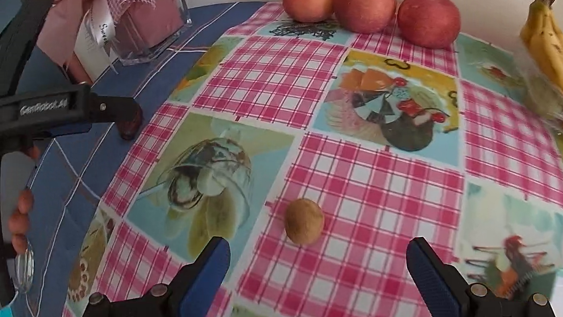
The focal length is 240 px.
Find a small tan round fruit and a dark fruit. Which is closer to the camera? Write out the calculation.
Small tan round fruit: pixel (304, 220), depth ≈ 13.2 cm
Dark fruit: pixel (131, 127), depth ≈ 19.4 cm
Compare the depths: 13.2 < 19.4
Closer to the camera: small tan round fruit
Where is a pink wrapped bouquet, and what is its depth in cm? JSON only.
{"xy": [146, 19], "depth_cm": 23.4}
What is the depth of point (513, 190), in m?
0.144
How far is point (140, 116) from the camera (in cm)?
20.9
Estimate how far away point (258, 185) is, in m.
0.167
